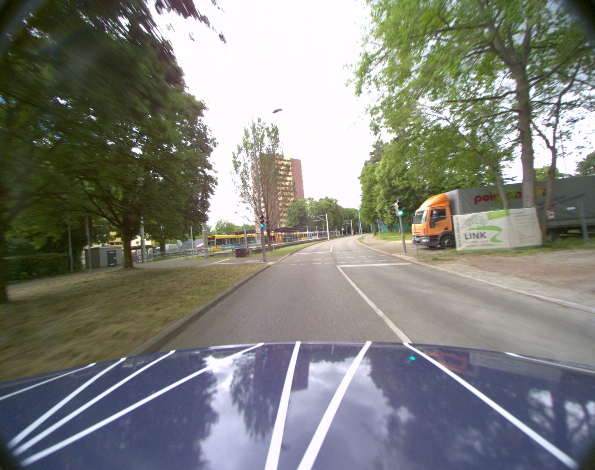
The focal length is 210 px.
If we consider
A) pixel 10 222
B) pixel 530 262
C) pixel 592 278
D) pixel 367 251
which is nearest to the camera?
pixel 592 278

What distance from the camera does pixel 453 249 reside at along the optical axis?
38.7ft

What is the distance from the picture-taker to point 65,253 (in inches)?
600

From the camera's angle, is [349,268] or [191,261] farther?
[191,261]

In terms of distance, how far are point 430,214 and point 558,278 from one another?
7550 millimetres

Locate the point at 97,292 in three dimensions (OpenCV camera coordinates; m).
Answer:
(-6.53, 1.80, 6.78)

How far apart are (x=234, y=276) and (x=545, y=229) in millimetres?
13951

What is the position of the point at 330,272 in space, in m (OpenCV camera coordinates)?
(1.33, 1.47, 8.66)

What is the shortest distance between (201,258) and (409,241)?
806 inches

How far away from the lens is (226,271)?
1064cm

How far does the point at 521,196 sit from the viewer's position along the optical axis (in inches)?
448

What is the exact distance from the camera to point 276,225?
21.9m

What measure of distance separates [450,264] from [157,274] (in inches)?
526

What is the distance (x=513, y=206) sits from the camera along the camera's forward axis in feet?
37.6

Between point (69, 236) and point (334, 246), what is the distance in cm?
2291

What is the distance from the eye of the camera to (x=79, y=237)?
52.1 ft

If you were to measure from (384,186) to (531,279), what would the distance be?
27479mm

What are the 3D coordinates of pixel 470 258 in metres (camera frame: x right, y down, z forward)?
(7.57, 0.94, 9.23)

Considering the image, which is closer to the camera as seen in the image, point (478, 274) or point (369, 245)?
point (478, 274)

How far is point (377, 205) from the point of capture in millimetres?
34716

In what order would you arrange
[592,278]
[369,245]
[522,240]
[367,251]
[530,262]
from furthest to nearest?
[369,245], [367,251], [522,240], [530,262], [592,278]

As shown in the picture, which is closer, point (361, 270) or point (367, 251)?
point (361, 270)

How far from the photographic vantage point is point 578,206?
9.08m
